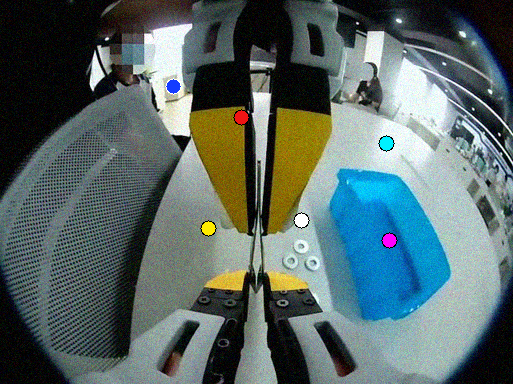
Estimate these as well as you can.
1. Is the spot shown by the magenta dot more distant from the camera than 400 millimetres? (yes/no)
no
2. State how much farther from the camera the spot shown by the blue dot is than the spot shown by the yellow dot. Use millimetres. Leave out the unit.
2695
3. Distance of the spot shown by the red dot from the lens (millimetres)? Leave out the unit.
52
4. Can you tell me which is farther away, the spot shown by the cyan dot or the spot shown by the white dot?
spot shown by the cyan dot
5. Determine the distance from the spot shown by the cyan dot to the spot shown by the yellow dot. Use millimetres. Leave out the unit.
546
